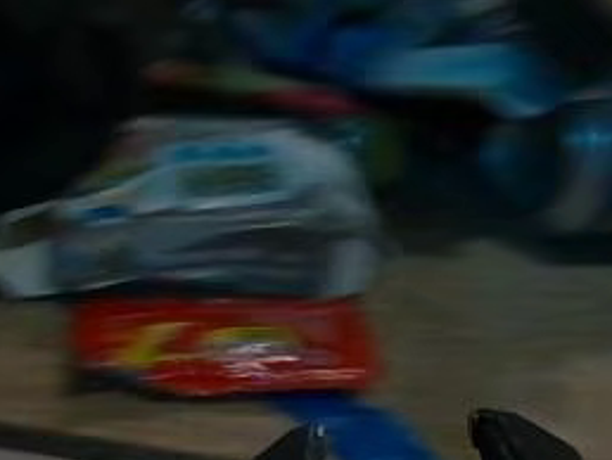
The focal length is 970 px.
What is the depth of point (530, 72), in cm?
25.4
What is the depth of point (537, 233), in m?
0.303
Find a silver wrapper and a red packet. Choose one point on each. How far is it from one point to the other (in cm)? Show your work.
Silver wrapper: at (193, 202), depth ≈ 25.2 cm
Red packet: at (228, 347), depth ≈ 23.5 cm
Offset in the image plane ≈ 3.9 cm
Depth offset = 25.2 − 23.5 = 1.7 cm
Total distance = √(offset in the image plane² + depth offset²) = √(3.9² + 1.7²) = 4.3 cm
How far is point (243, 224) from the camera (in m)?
0.248
